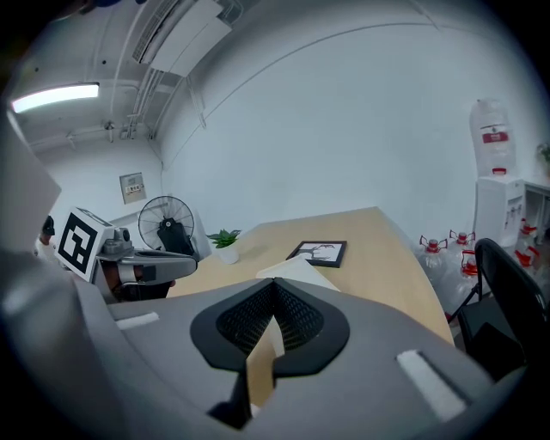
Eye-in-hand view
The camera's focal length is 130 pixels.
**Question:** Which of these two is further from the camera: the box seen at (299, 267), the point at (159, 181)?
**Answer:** Between the box seen at (299, 267) and the point at (159, 181), the more distant from the lens is the point at (159, 181).

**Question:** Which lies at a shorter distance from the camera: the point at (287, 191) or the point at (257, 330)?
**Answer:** In the comparison between the point at (287, 191) and the point at (257, 330), the closer to the camera is the point at (257, 330).

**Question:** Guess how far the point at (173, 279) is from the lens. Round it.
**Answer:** In camera coordinates, the point at (173, 279) has a depth of 0.13 m.

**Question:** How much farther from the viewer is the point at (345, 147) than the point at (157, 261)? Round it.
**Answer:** Subtracting the depth of the point at (157, 261) from that of the point at (345, 147) gives 0.62 m.

